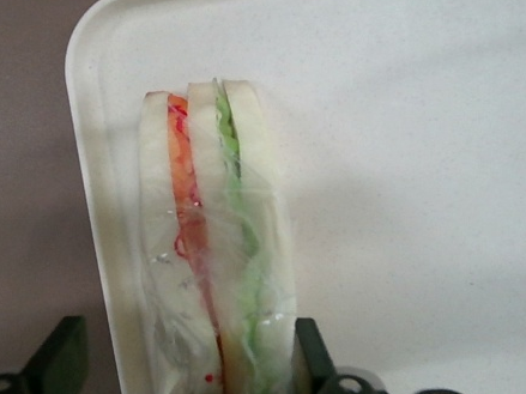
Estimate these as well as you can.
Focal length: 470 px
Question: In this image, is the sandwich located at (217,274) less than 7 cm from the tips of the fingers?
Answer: yes

